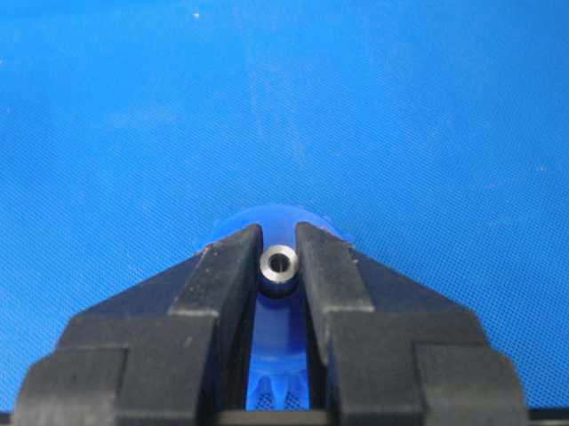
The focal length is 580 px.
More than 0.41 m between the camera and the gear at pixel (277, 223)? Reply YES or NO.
NO
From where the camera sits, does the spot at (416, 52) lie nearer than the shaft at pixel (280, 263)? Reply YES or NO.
NO
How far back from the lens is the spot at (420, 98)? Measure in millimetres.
~251 mm
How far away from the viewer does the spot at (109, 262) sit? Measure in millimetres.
~213 mm
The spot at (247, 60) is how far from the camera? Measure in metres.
~0.260 m
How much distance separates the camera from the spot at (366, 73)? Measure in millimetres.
~258 mm
